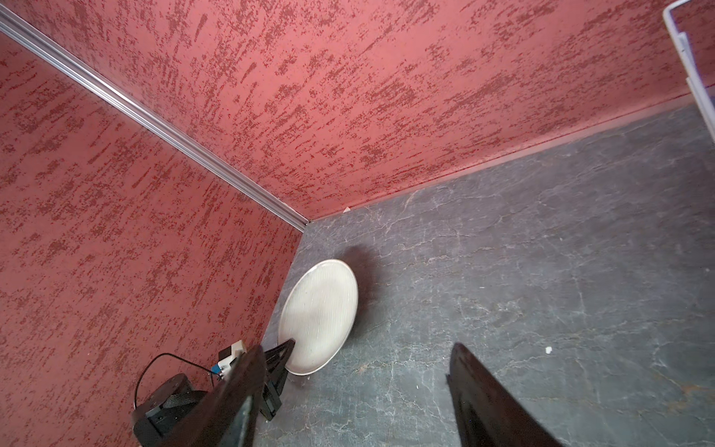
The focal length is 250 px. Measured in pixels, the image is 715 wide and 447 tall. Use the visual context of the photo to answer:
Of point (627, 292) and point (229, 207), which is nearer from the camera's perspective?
point (627, 292)

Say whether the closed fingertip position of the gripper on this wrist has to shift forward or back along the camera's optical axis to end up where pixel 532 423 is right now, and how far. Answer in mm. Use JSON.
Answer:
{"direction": "back", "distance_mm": 35}

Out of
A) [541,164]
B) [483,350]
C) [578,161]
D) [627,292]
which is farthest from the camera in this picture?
[541,164]

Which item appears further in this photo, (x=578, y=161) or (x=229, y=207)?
(x=229, y=207)

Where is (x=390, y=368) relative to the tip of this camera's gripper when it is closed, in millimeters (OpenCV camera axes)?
(60, 173, 304)

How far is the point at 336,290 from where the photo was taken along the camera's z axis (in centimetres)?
52.2

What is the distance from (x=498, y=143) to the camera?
44.8 centimetres

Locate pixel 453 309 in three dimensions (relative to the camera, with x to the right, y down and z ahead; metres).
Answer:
(0.149, 0.129, 0.375)

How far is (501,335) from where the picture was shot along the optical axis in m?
0.32

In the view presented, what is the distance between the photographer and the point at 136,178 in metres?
0.62

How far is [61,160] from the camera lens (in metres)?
0.54

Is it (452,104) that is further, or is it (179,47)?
(179,47)

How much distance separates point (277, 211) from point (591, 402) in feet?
2.61

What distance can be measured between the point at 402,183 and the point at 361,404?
42.2cm

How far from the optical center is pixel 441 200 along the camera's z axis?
0.50m

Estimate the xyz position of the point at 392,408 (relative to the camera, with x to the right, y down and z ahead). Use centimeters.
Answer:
(5.7, 26.0, 36.5)

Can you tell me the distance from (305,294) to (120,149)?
1.829ft

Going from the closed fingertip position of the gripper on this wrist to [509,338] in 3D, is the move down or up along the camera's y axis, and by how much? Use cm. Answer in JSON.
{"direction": "down", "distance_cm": 8.9}

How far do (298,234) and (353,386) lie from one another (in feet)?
1.84

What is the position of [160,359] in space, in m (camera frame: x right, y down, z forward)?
(-0.451, 0.310, 0.586)

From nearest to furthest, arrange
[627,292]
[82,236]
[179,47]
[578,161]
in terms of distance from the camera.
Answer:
1. [627,292]
2. [578,161]
3. [179,47]
4. [82,236]

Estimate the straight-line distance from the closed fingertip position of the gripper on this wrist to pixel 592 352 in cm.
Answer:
30.2

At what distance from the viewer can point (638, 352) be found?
0.23 m

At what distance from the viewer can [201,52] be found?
453mm

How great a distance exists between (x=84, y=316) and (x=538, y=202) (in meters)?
0.86

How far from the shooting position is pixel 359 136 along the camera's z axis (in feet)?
1.70

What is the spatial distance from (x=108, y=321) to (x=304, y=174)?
525 millimetres
